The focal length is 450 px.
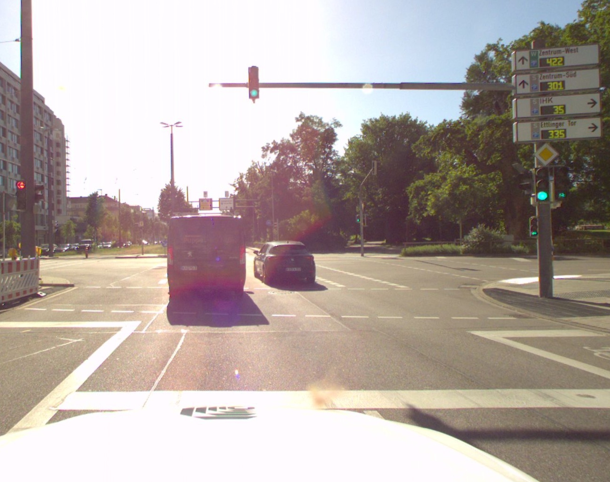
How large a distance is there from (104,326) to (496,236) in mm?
29779

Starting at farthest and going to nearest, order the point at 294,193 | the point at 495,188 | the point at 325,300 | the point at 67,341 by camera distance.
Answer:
1. the point at 294,193
2. the point at 495,188
3. the point at 325,300
4. the point at 67,341

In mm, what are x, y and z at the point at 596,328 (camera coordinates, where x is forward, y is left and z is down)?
(8769, -4666, 1432)

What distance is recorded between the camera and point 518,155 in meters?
41.7

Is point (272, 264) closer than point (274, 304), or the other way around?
point (274, 304)

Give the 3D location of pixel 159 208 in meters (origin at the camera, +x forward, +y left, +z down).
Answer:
(46.74, 15.76, -3.43)

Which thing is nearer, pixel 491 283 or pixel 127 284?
pixel 127 284

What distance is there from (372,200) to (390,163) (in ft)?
29.8

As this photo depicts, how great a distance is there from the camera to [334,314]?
9644mm

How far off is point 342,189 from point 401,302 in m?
56.1

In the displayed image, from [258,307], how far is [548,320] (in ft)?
18.1

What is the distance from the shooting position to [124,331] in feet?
24.2

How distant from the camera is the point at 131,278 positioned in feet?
56.5

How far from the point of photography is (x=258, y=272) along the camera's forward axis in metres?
17.7

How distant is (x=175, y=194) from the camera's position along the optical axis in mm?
46153

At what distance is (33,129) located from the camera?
1165 cm

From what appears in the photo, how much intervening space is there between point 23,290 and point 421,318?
914 centimetres

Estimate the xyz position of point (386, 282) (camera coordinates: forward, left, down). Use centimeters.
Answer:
(1584, -248, 135)

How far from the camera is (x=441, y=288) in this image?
14.4 metres

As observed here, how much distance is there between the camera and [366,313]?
9882 mm

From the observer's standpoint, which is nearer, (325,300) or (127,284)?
(325,300)

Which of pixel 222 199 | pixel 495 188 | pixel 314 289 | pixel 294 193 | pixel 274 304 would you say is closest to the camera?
pixel 274 304

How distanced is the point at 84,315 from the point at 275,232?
132ft
